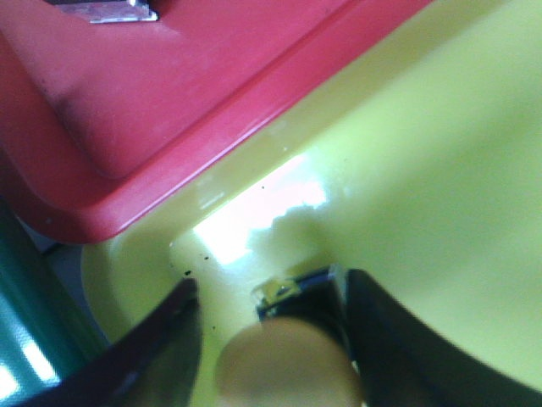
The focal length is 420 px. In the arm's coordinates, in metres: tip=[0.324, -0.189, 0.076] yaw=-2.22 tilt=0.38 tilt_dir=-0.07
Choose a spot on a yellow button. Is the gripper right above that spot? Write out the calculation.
Yellow button: at (289, 365)
Where the gripper would land: (279, 308)
Gap right in the picture ≈ 0.006 m
Gap up in the picture ≈ -0.008 m
Picture right, in the arm's axes = (cos(yaw), sin(yaw)) = (cos(-2.22), sin(-2.22)) = (-0.605, -0.797)
Picture up, in the arm's axes = (-sin(yaw), cos(yaw)) = (0.797, -0.605)
Move = gap right × picture right + gap up × picture up = 0.006 × (-0.605, -0.797) + (-0.008) × (0.797, -0.605) = (-0.010, 0.000) m
New position = tip + move = (0.324, -0.189) + (-0.010, 0.000) = (0.314, -0.189) m
Length of the move = √((-0.010)² + 0.000²) = 0.010 m
Lined up (within 0.02 m)? 0.010 < 0.02, so yes
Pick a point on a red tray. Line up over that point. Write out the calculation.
Red tray: at (186, 85)
Where the gripper would land: (279, 308)
Gap right in the picture ≈ -0.051 m
Gap up in the picture ≈ 0.077 m
Picture right, in the arm's axes = (cos(yaw), sin(yaw)) = (cos(-2.22), sin(-2.22)) = (-0.605, -0.797)
Picture up, in the arm's axes = (-sin(yaw), cos(yaw)) = (0.797, -0.605)
Move = gap right × picture right + gap up × picture up = -0.051 × (-0.605, -0.797) + 0.077 × (0.797, -0.605) = (0.092, -0.006) m
New position = tip + move = (0.324, -0.189) + (0.092, -0.006) = (0.416, -0.195) m
Length of the move = √(0.092² + (-0.006)²) = 0.092 m
Already lined up (within 0.02 m)? 0.092 ≥ 0.02, so no
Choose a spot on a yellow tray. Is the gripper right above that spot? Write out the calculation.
Yellow tray: at (423, 153)
Where the gripper would land: (279, 308)
Gap right in the picture ≈ 0.046 m
Gap up in the picture ≈ 0.045 m
Picture right, in the arm's axes = (cos(yaw), sin(yaw)) = (cos(-2.22), sin(-2.22)) = (-0.605, -0.797)
Picture up, in the arm's axes = (-sin(yaw), cos(yaw)) = (0.797, -0.605)
Move = gap right × picture right + gap up × picture up = 0.046 × (-0.605, -0.797) + 0.045 × (0.797, -0.605) = (0.008, -0.064) m
New position = tip + move = (0.324, -0.189) + (0.008, -0.064) = (0.332, -0.253) m
Length of the move = √(0.008² + (-0.064)²) = 0.064 m
Lined up (within 0.02 m)? 0.064 ≥ 0.02, so no
